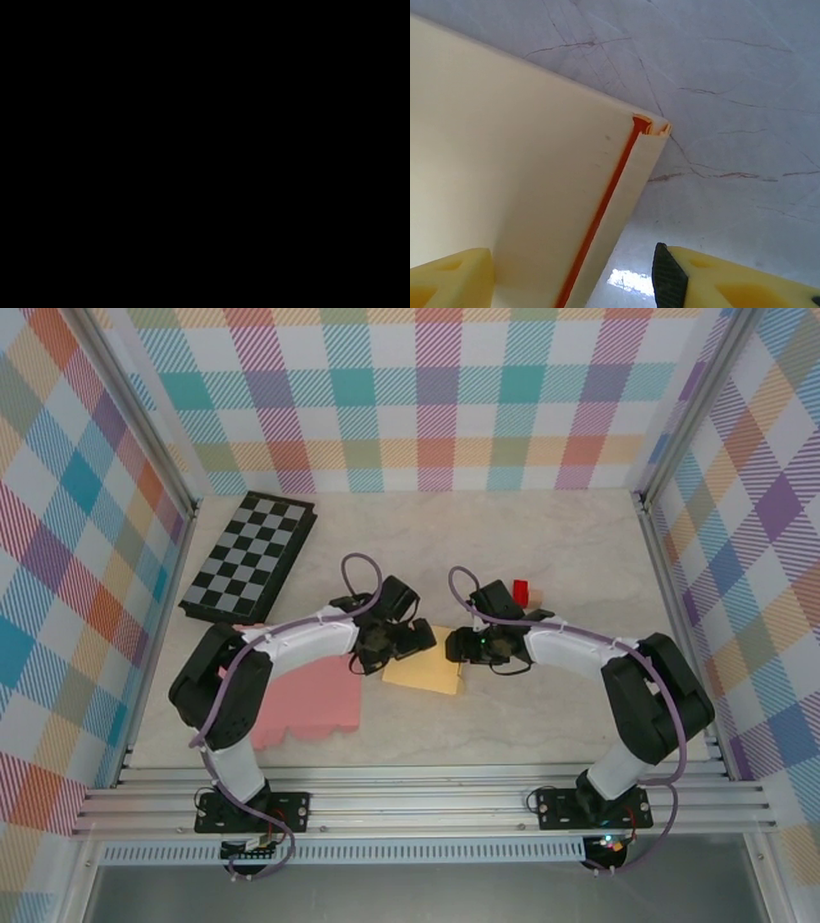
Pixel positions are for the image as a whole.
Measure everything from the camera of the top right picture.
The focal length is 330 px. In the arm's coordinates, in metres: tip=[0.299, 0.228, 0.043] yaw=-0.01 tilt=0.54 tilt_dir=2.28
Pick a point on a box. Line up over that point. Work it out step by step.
Box: at (447, 147)
Where the gripper would land: (602, 232)
Gap right in the image ≈ -0.065 m
Gap up in the image ≈ 0.029 m
Image right, in the arm's axes = (cos(yaw), sin(yaw)) = (cos(-0.01), sin(-0.01)) = (1.000, -0.010)
Image up, in the arm's axes = (-sin(yaw), cos(yaw)) = (0.010, 1.000)
Move = gap right × image right + gap up × image up = -0.065 × (1.000, -0.010) + 0.029 × (0.010, 1.000) = (-0.065, 0.030) m
Goal = tip + move = (0.299, 0.228) + (-0.065, 0.030) = (0.234, 0.258) m
Distance to move = √((-0.065)² + 0.030²) = 0.072 m
Lined up to begin with (within 0.02 m)? 0.072 ≥ 0.02, so no
